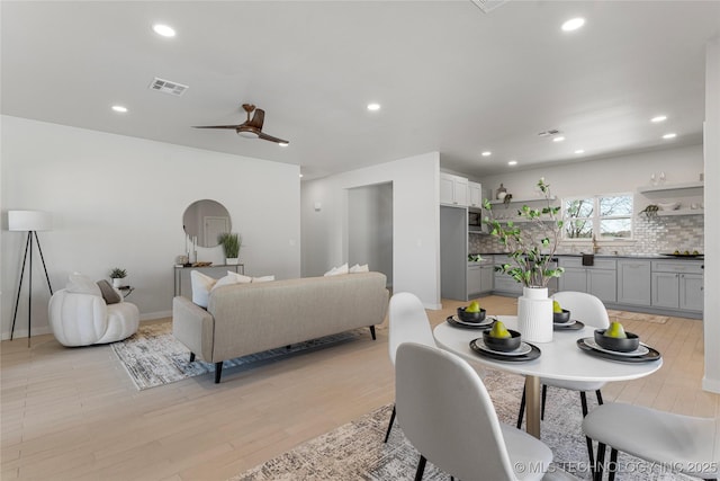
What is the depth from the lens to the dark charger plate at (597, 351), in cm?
131.3
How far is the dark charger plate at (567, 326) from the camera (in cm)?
174.3
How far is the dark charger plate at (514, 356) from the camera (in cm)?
132.5
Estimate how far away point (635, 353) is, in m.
1.372
